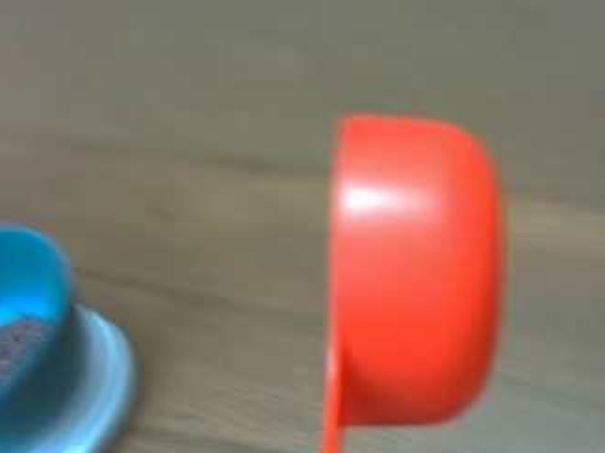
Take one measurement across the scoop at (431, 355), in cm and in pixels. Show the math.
Physical size ≈ 2.8 cm
Edge pixels: (326, 351), (491, 358)
Size in pixels = √((491 − 326)² + (358 − 351)²) = 165 px
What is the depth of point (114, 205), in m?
0.58
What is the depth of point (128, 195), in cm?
58.9
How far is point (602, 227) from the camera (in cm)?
44.0
